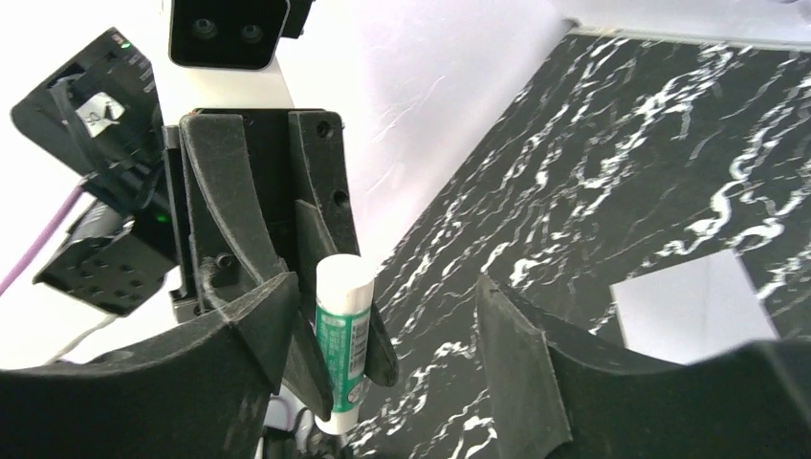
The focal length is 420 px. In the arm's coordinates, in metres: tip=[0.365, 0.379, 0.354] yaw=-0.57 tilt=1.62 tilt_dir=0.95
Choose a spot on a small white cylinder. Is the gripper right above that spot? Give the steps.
Small white cylinder: at (344, 272)
Where the gripper would land: (384, 282)
Offset right in the image: about -0.001 m
Offset up in the image: about -0.004 m
Image right, in the arm's axes = (cos(yaw), sin(yaw)) = (cos(-0.57), sin(-0.57)) = (0.842, -0.540)
Image up, in the arm's axes = (-sin(yaw), cos(yaw)) = (0.540, 0.842)
Move = offset right * image right + offset up * image up = -0.001 * (0.842, -0.540) + (-0.004) * (0.540, 0.842) = (-0.003, -0.003) m
New position = tip + move = (0.365, 0.379) + (-0.003, -0.003) = (0.362, 0.376) m
Distance to move = sqrt((-0.003)^2 + (-0.003)^2) = 0.004 m
Lined up (within 0.02 m)? 0.004 < 0.02, so yes
